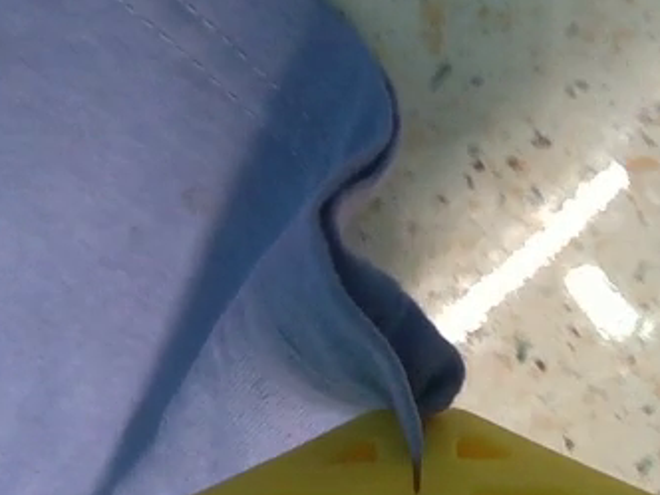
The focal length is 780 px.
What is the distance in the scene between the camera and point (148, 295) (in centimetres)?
13.9

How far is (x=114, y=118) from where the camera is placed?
0.403ft

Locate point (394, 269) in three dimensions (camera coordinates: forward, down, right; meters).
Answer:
(0.129, 0.003, 0.011)

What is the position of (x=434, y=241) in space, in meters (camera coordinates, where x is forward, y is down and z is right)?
(0.125, -0.001, 0.017)

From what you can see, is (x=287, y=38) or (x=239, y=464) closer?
(x=287, y=38)

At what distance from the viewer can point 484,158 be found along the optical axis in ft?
0.380

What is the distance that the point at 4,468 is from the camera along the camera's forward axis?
168 millimetres

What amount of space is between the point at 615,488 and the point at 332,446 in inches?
1.11

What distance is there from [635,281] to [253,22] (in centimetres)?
7.2

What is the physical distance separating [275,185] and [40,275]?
0.048 metres

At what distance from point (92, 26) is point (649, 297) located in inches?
3.77

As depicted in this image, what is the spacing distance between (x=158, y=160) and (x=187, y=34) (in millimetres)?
22

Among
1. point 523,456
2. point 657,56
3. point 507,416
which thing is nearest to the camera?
point 523,456

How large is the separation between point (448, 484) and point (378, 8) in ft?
0.213

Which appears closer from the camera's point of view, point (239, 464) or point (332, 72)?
point (332, 72)

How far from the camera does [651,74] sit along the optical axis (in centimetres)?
10.4

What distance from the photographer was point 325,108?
11.5 centimetres

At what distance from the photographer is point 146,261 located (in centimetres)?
13.6

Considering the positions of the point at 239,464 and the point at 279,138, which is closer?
the point at 279,138

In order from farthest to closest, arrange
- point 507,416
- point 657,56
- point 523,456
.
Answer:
point 507,416 → point 657,56 → point 523,456

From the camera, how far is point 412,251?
0.127m

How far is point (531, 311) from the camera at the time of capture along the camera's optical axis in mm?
128

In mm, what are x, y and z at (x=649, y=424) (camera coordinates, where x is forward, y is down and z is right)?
(135, 31, 56)
